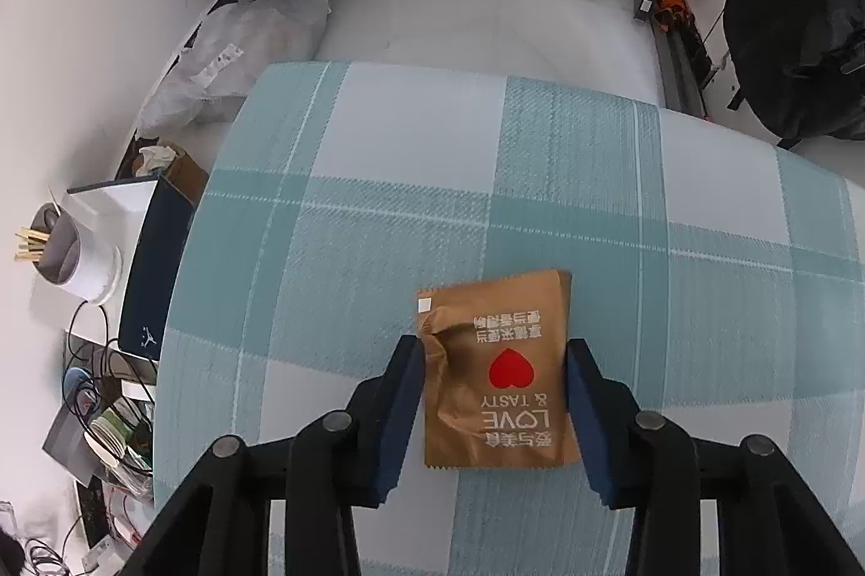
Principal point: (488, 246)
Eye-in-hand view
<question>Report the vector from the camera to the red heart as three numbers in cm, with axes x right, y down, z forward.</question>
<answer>[0.6, 3.7, 11.8]</answer>
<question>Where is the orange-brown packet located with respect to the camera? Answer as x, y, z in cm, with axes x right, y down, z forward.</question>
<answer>[0.2, 2.7, 12.1]</answer>
